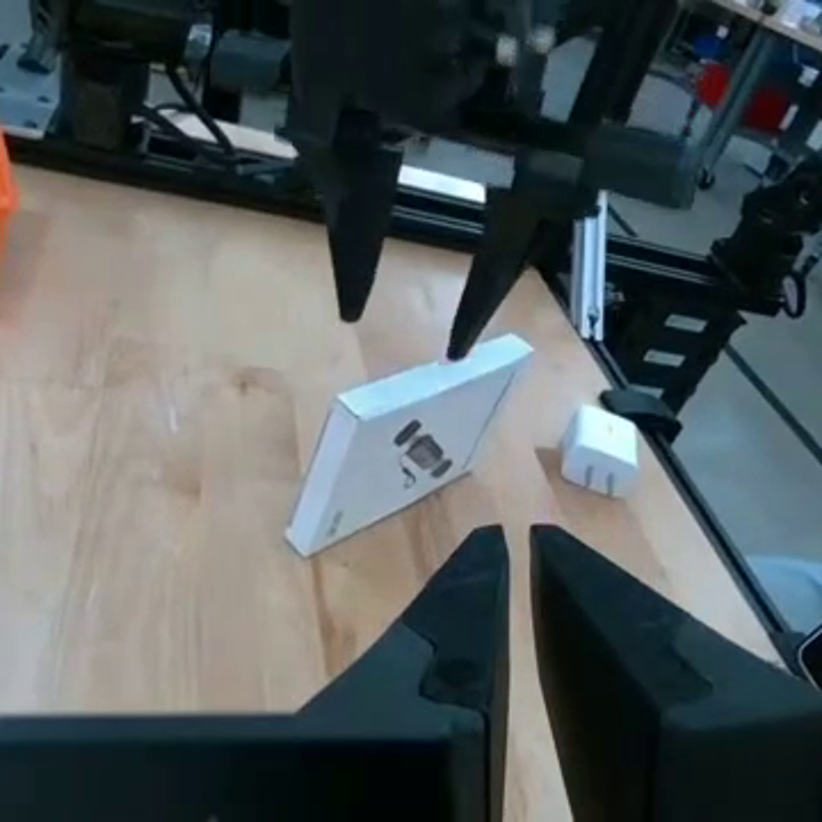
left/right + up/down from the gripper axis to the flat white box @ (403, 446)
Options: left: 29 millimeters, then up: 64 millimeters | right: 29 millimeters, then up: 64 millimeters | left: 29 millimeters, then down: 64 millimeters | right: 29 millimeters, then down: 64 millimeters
left: 29 millimeters, then down: 64 millimeters
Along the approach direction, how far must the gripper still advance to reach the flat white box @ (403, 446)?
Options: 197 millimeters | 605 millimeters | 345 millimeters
197 millimeters
